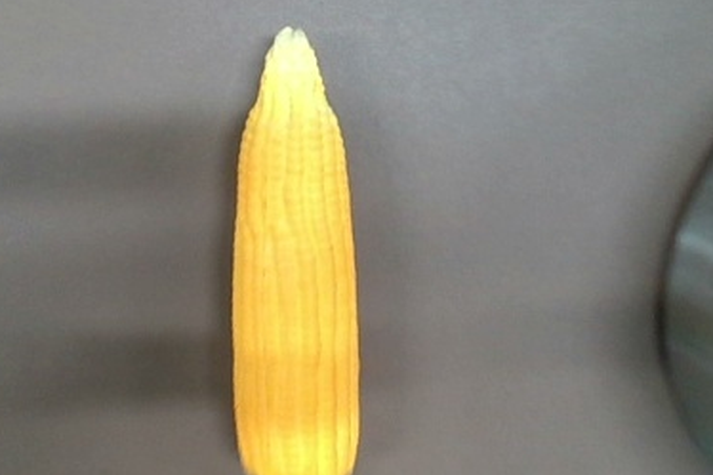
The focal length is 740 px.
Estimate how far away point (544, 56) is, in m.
0.289
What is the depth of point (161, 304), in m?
0.312
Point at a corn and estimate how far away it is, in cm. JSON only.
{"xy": [292, 268], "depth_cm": 26.7}
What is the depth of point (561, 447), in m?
0.330
